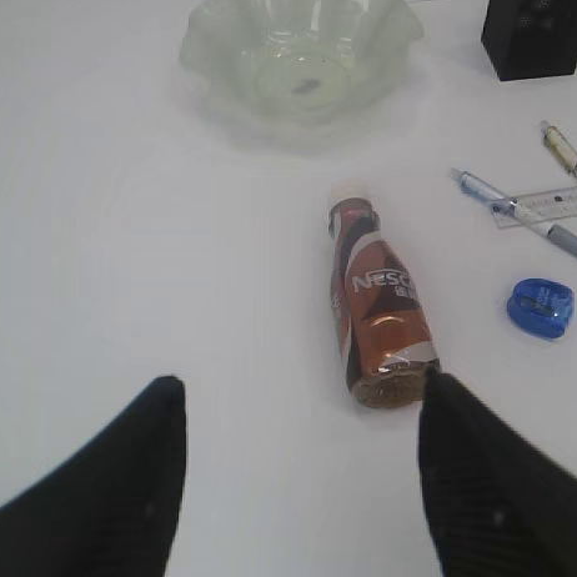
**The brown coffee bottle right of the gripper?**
Yes

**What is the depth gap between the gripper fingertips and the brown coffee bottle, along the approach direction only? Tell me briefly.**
Looks like 22.4 cm.

